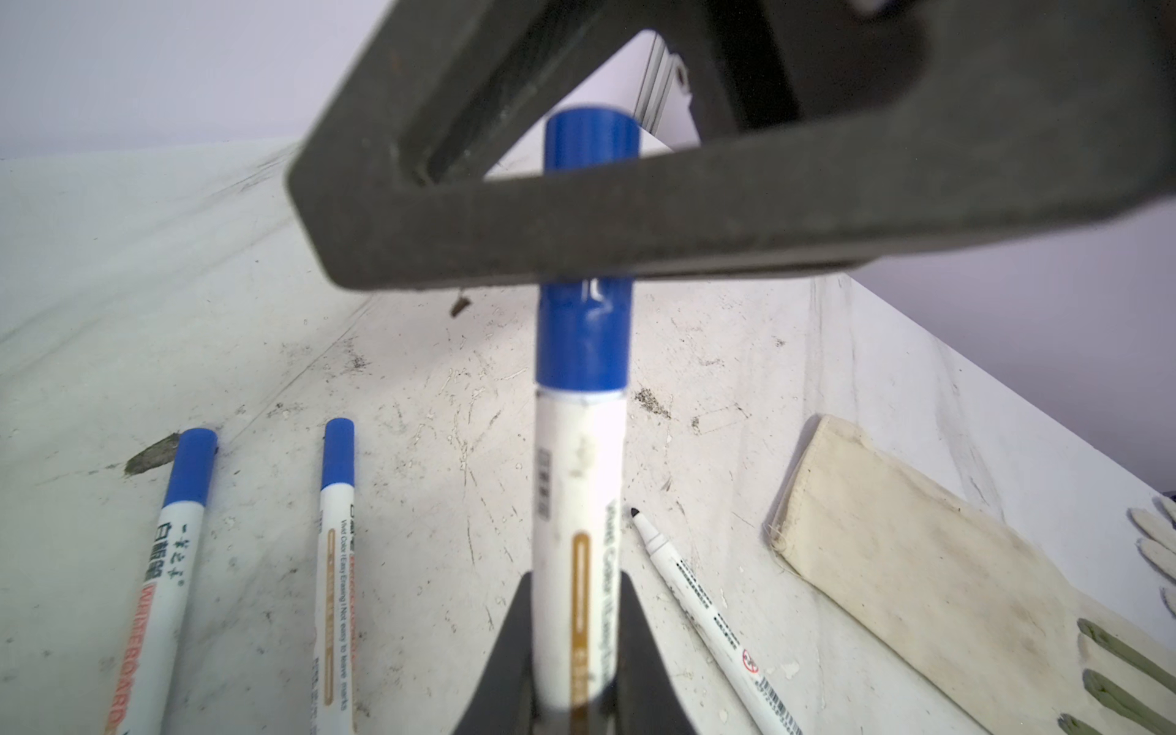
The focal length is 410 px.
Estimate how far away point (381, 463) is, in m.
0.214
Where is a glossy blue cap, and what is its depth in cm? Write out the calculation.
Position in the image: (190, 481)
Opposite edges: (185, 500), (200, 428)
Apparent size = √((200 − 185)² + (500 − 428)²) = 74 px
Physical size ≈ 3.1 cm
Depth = focal length × physical size ÷ apparent size = 410 × 3.1 ÷ 74 = 17.2 cm
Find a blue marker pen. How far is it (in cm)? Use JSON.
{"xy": [590, 603], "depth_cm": 5.2}
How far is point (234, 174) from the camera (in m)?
0.323
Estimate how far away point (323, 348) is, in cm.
24.7
